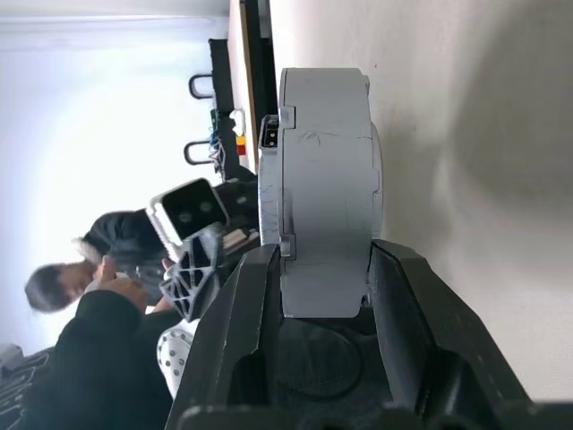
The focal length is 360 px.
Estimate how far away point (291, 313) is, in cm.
11.0
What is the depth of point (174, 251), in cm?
23.1
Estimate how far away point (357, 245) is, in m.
0.096
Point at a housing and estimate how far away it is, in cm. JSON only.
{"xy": [324, 193], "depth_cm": 9.4}
